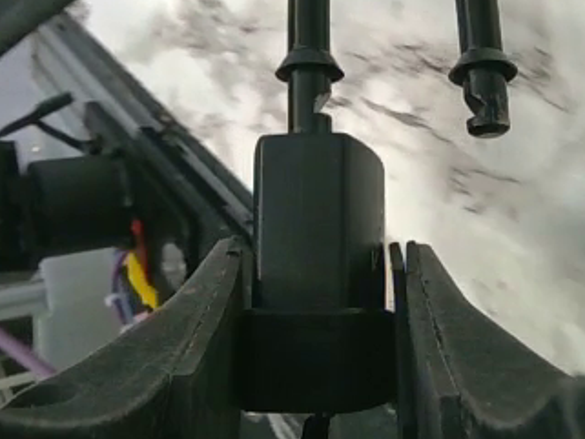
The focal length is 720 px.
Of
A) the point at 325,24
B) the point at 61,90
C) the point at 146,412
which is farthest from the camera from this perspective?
the point at 61,90

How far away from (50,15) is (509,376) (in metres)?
0.107

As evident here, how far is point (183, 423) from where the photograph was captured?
87 mm

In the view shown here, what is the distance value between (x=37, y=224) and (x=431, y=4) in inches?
12.04

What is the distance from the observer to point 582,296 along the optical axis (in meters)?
0.188

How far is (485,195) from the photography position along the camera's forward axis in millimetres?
214

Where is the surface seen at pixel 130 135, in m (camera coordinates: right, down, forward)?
(-0.107, -0.056, 0.484)

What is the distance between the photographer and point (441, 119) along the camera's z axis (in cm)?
22.4

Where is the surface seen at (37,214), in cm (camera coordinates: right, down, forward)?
(-15.1, -0.4, 44.3)

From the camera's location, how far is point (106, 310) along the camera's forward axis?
60.6cm

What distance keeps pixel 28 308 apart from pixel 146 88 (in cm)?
44.7

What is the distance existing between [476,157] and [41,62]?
1.889 ft

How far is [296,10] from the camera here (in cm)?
13.8

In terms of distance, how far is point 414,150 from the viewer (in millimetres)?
239

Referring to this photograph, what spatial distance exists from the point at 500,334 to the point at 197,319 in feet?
0.139

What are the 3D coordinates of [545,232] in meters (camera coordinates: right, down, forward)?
(0.071, 0.004, 0.195)

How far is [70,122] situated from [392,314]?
0.521 metres

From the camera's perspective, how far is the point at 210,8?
35.9 cm

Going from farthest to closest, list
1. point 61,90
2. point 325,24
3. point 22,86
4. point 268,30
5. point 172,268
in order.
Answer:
point 22,86 → point 61,90 → point 172,268 → point 268,30 → point 325,24

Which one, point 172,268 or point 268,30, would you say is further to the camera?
point 172,268

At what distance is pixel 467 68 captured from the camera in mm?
130

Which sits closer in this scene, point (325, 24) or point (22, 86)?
point (325, 24)

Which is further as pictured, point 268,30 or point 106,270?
point 106,270
